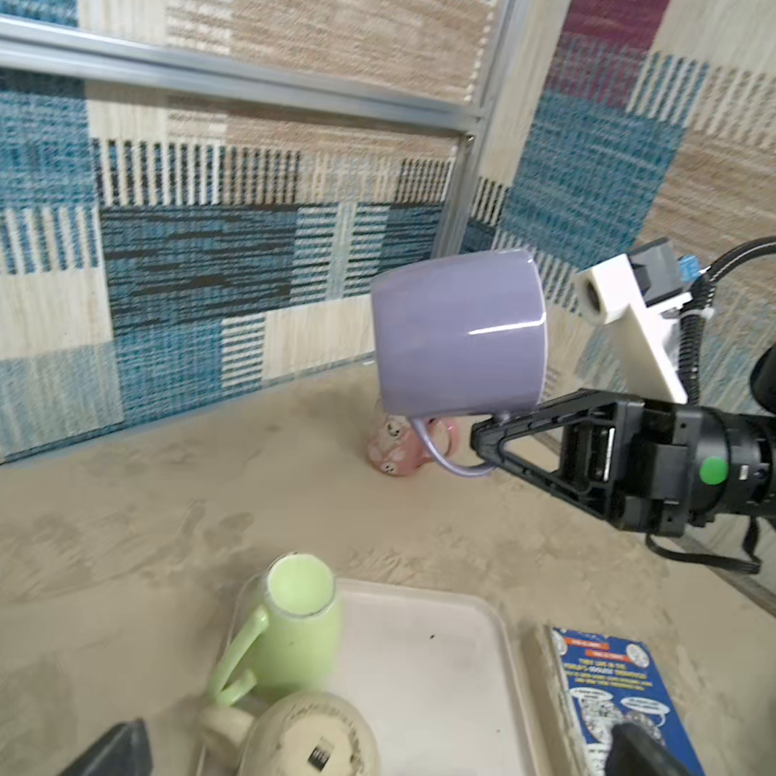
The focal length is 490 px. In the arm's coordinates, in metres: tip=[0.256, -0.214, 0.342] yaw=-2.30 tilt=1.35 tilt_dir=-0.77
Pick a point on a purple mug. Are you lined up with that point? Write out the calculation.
Purple mug: pixel (459, 335)
Where the gripper would land, going straight down: below the picture
Offset right in the picture ≈ 0.050 m
Offset up in the picture ≈ 0.179 m
Picture right, in the arm's axes = (cos(yaw), sin(yaw)) = (cos(-2.30), sin(-2.30)) = (-0.666, -0.746)
Picture up, in the arm's axes = (-sin(yaw), cos(yaw)) = (0.746, -0.666)
Move = offset right × picture right + offset up × picture up = 0.050 × (-0.666, -0.746) + 0.179 × (0.746, -0.666) = (0.100, -0.157) m
Goal = tip + move = (0.256, -0.214) + (0.100, -0.157) = (0.356, -0.371) m
Distance to move = √(0.100² + (-0.157)²) = 0.186 m
Lined up (within 0.02 m)? 0.186 ≥ 0.02, so no
